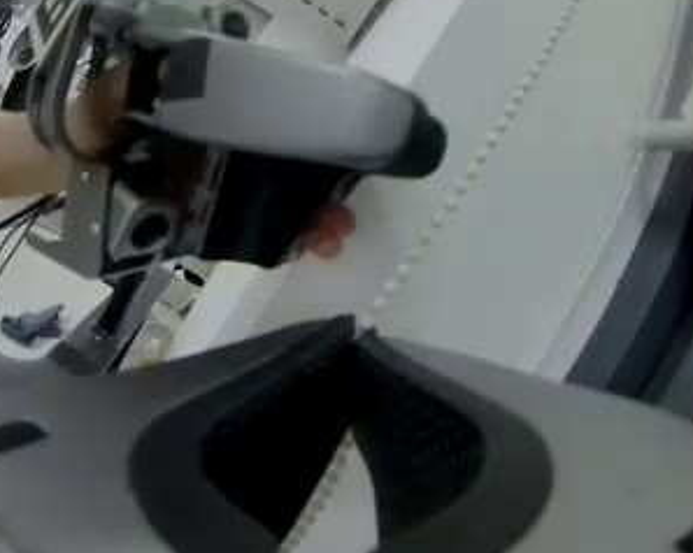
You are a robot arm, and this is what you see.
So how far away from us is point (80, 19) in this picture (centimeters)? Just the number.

7.8

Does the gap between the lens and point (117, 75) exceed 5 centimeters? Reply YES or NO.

YES

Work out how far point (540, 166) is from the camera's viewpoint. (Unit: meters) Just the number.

0.196

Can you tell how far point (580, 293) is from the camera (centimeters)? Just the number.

24.2

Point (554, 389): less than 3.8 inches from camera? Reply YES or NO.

YES

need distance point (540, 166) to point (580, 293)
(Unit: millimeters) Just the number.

109

